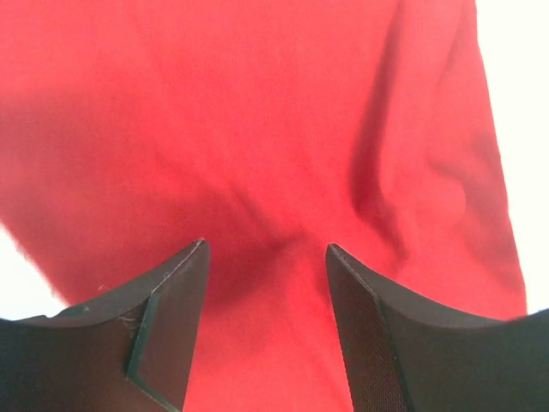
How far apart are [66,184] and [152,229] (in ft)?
0.12

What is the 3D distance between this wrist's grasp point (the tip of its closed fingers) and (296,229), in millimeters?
21

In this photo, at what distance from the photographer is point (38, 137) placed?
125mm

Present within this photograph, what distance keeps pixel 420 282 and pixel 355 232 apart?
0.06m

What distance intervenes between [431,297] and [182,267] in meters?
0.17

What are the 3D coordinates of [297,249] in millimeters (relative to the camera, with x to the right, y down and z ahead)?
(14, 20, 164)

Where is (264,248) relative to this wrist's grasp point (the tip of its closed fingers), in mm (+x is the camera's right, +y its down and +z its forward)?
(0, 1, 10)

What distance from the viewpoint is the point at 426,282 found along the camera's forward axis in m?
0.20

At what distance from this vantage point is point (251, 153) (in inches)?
5.89

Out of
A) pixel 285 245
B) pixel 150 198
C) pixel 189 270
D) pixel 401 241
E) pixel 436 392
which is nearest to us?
pixel 436 392

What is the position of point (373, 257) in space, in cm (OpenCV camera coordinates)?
(5.8, 2.7, 18.5)

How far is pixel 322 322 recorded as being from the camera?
183 mm

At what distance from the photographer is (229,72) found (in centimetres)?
14.1

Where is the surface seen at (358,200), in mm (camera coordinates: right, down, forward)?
(47, -5, 173)

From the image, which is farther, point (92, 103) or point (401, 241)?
point (401, 241)

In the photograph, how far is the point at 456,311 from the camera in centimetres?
7.7

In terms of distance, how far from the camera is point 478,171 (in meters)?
0.20

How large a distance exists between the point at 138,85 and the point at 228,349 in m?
0.13

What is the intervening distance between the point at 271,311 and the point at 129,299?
3.87 inches

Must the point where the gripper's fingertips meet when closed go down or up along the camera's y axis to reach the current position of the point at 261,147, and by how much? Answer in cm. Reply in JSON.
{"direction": "up", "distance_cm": 4.6}

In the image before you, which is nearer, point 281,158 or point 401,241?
point 281,158

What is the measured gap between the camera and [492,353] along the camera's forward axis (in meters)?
0.04

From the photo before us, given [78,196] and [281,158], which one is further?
[281,158]

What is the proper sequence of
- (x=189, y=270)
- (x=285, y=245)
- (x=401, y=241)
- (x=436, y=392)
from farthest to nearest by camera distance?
1. (x=401, y=241)
2. (x=285, y=245)
3. (x=189, y=270)
4. (x=436, y=392)

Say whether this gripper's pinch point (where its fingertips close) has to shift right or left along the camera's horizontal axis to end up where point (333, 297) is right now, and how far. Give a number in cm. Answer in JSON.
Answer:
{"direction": "right", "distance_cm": 2.7}

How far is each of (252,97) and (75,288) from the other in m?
0.11

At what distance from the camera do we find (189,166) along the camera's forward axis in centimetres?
14.2
